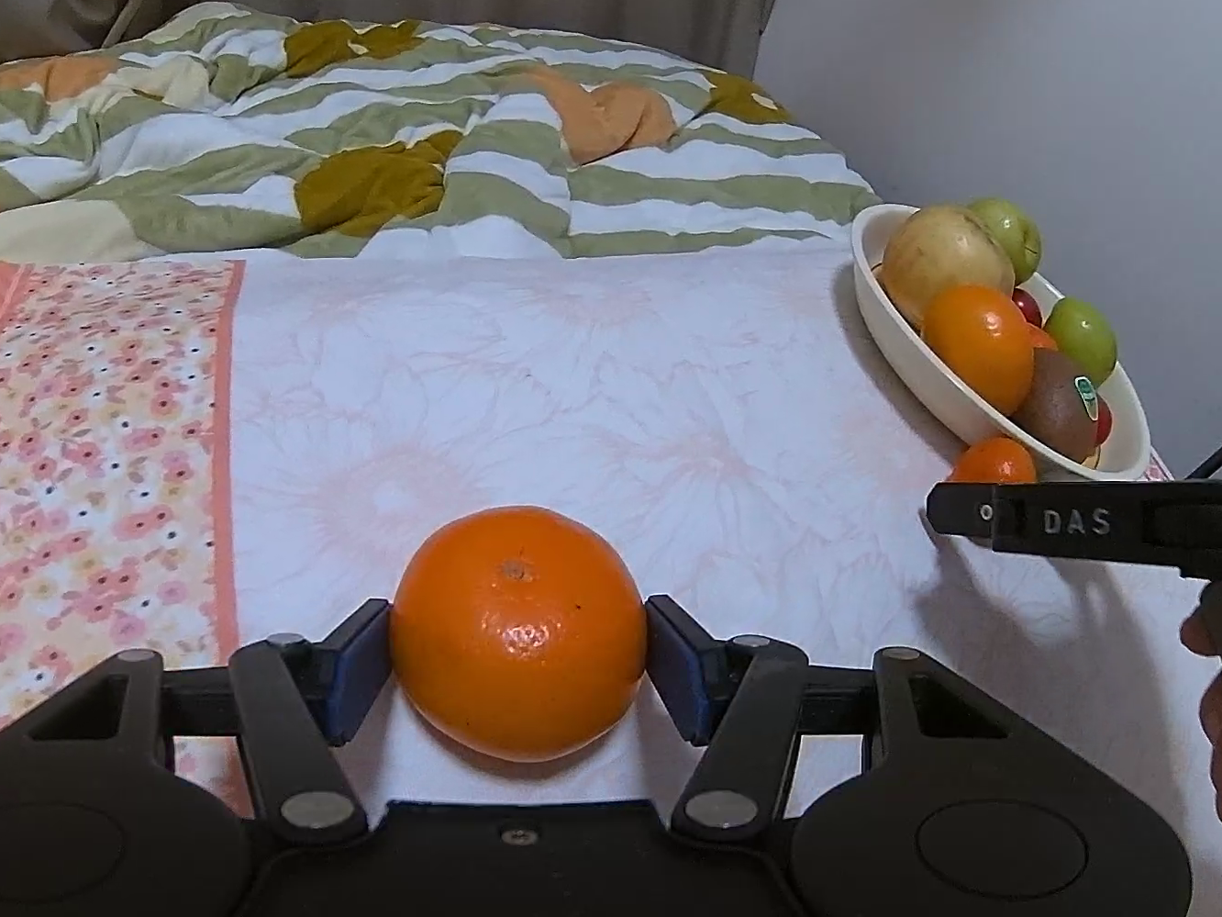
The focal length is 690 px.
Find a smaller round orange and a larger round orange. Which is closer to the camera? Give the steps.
Smaller round orange: at (994, 461), depth ≈ 21.2 cm
Larger round orange: at (516, 619), depth ≈ 12.8 cm
Comparison: 12.8 < 21.2
Closer to the camera: larger round orange
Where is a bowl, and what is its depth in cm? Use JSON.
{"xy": [918, 366], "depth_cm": 24.5}
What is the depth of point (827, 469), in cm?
23.4
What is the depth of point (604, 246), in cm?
65.4
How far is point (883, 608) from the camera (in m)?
0.200
